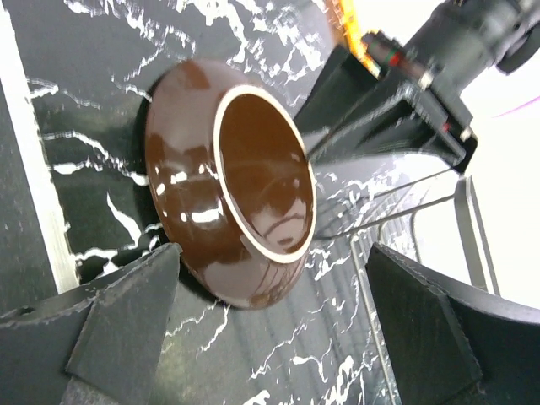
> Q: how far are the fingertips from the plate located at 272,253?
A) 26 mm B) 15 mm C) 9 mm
A
